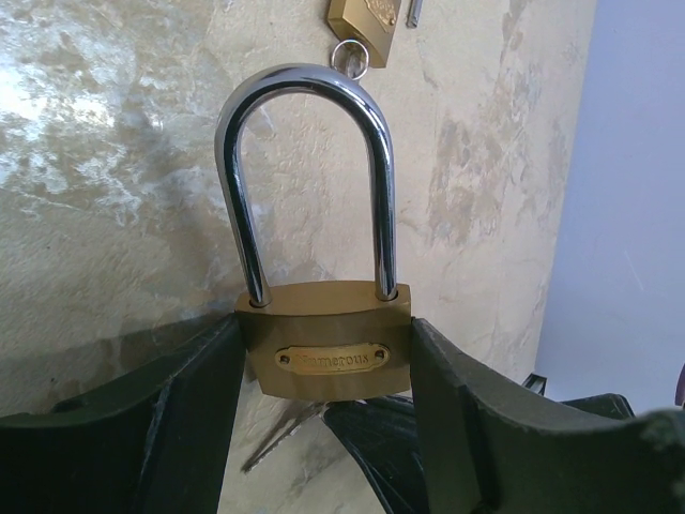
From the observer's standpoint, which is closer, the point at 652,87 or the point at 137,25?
the point at 137,25

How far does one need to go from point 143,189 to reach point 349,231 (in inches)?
3.88

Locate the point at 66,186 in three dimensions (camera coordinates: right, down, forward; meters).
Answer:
(-0.070, -0.018, 0.102)

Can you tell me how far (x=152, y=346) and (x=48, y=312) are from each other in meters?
0.031

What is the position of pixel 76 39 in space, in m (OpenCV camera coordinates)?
(-0.065, -0.052, 0.098)

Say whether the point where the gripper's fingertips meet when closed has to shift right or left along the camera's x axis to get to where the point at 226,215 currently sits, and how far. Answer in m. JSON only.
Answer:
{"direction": "left", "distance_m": 0.033}

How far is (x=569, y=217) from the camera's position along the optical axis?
59.8cm

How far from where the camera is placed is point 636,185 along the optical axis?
1.798 ft

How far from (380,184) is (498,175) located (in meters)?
0.267

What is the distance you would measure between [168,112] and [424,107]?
0.151 m

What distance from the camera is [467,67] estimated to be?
26.4 centimetres

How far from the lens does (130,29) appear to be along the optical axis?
0.107 metres

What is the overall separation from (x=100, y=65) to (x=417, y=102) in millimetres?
160

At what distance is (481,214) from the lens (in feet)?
1.071

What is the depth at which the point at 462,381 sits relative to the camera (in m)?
0.090

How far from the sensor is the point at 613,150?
55.8 centimetres

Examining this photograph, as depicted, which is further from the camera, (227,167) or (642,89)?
(642,89)

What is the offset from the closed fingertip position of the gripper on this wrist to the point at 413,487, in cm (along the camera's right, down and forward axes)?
(3.5, 6.9, 2.2)

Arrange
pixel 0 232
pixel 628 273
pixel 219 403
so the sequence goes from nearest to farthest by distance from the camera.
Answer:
pixel 0 232
pixel 219 403
pixel 628 273

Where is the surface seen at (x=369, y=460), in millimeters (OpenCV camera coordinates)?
(8, 83, 172)

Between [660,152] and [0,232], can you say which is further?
[660,152]

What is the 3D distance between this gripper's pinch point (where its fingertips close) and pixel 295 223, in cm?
4.5

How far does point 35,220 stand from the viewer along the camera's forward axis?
0.098 m

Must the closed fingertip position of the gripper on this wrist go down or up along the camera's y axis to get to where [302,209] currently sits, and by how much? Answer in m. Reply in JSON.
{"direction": "up", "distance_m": 0.045}

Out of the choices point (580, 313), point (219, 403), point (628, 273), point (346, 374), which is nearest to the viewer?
point (219, 403)

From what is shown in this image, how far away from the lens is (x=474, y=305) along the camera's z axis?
353 mm

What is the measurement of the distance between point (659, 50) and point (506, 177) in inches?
13.96
